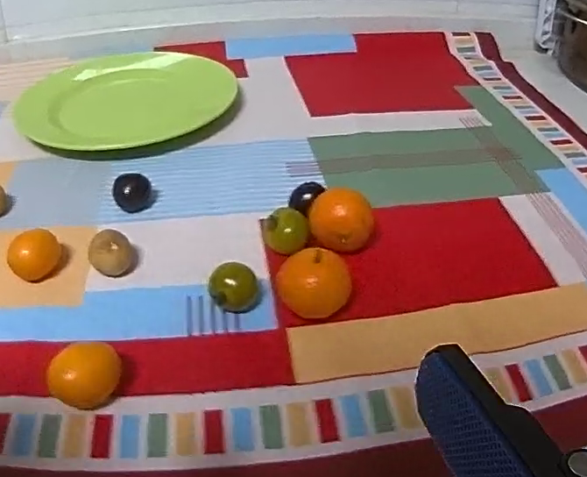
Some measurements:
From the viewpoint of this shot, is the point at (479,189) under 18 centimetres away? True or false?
False.

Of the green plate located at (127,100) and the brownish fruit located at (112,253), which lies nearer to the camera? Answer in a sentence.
Between the green plate located at (127,100) and the brownish fruit located at (112,253), the one closer to the camera is the brownish fruit.

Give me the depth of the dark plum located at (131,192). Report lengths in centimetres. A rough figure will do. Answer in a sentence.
The depth of the dark plum located at (131,192) is 36 centimetres.

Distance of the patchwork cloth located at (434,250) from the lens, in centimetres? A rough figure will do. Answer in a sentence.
Relative to the camera, the patchwork cloth located at (434,250) sits at a depth of 35 centimetres.

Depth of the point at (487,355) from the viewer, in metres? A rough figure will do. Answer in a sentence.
The point at (487,355) lies at roughly 0.28 metres from the camera.

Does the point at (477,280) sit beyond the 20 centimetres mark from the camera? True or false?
True.

